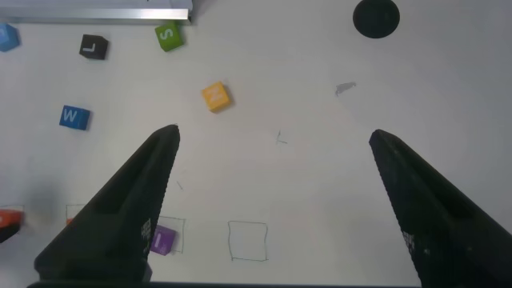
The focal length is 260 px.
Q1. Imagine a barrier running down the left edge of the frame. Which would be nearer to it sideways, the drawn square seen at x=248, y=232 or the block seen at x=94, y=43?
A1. the block

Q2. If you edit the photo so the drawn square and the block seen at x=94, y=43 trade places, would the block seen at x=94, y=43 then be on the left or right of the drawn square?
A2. right

